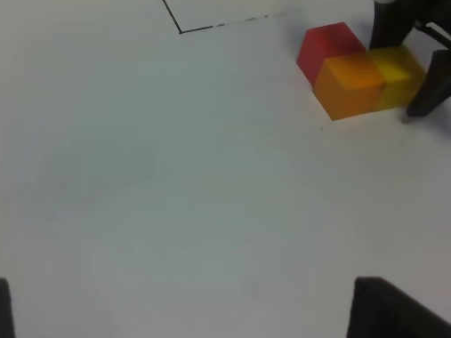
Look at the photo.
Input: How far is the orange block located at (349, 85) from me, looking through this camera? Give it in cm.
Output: 44.3
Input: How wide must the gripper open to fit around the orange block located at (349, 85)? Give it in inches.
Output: 2.3
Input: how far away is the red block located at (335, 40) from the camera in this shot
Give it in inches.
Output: 18.8
